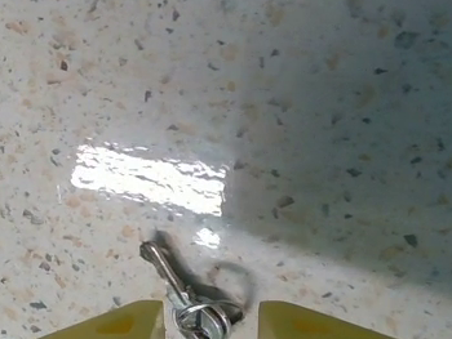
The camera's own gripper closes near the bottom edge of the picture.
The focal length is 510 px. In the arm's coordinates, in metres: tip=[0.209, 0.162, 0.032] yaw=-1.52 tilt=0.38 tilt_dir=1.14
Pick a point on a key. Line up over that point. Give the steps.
Key: pixel (189, 290)
Spot straight below the gripper: (246, 260)
Offset right in the picture: about -0.015 m
Offset up in the picture: about -0.010 m
Picture right, in the arm's axes = (cos(yaw), sin(yaw)) = (cos(-1.52), sin(-1.52)) = (0.051, -0.999)
Picture up, in the arm's axes = (-sin(yaw), cos(yaw)) = (0.999, 0.051)
Move = offset right * picture right + offset up * picture up = -0.015 * (0.051, -0.999) + (-0.010) * (0.999, 0.051) = (-0.011, 0.014) m
Goal = tip + move = (0.209, 0.162) + (-0.011, 0.014) = (0.198, 0.176) m
Distance to move = sqrt((-0.011)^2 + 0.014^2) = 0.018 m
Already lined up (within 0.02 m)? 0.018 < 0.02, so yes
